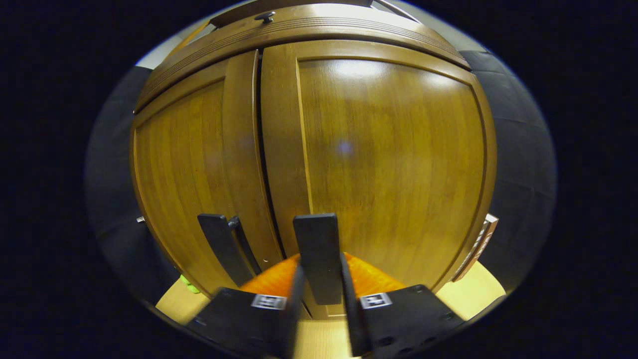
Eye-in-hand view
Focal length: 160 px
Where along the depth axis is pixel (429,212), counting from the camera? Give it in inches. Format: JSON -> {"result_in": 5.8}
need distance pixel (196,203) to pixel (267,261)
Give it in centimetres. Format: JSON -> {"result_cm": 11.3}
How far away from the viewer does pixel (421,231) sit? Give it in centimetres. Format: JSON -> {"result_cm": 15.5}
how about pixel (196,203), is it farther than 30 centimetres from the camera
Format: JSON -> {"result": false}
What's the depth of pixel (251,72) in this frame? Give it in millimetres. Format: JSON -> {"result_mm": 100}
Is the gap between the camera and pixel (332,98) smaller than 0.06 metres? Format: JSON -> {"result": false}
